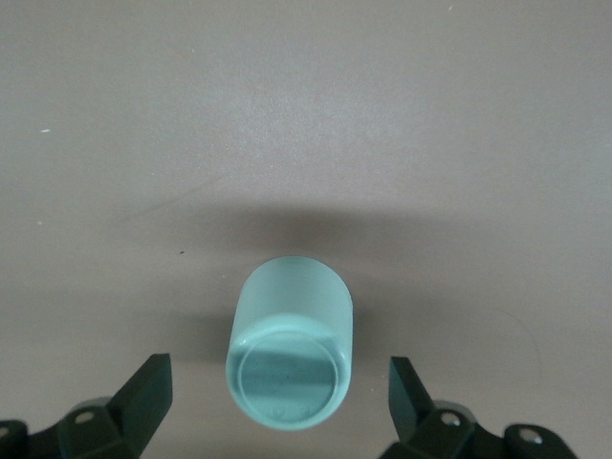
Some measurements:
gripper move toward the green cup at (292, 359): 0.004 metres right; 0.004 metres up; 0.001 metres back
